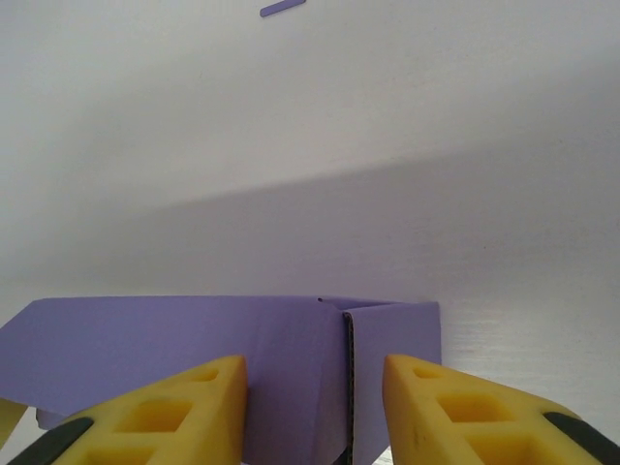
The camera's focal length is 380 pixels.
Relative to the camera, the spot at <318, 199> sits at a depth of two hundred sixteen millimetres.
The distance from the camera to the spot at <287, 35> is two hundred forty-one millimetres.
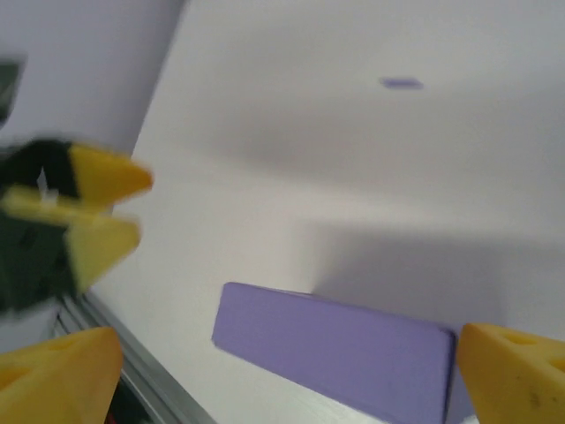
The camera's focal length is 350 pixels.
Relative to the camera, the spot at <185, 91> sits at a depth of five hundred ninety-two millimetres.
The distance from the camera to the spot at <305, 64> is four hundred two millimetres.
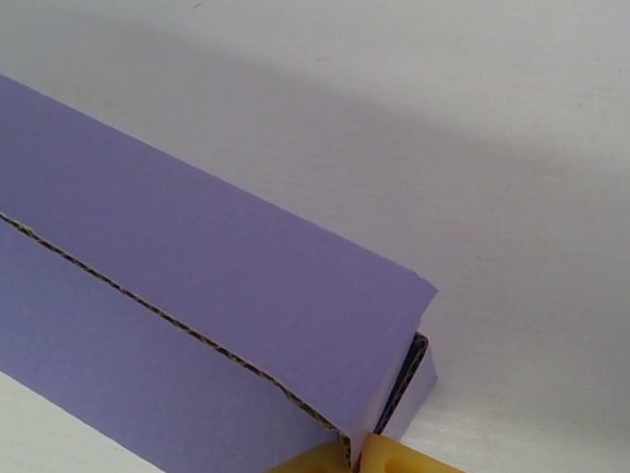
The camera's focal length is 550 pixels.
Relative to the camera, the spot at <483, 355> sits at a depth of one hundred eighty-six millimetres.
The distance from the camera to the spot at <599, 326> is one hundred eighty millimetres.
